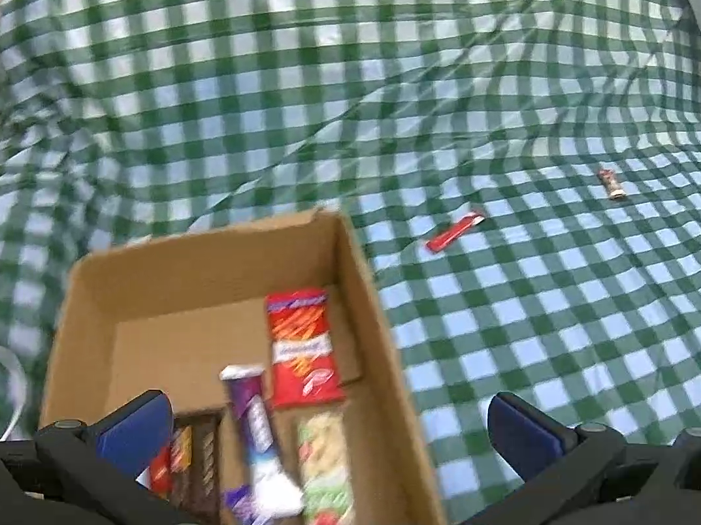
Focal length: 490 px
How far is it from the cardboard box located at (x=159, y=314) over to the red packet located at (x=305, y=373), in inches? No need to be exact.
About 8 inches
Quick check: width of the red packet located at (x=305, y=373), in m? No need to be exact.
About 0.06 metres
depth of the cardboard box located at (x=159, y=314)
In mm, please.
About 530 millimetres
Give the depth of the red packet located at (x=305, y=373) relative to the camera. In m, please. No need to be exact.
About 0.46 metres
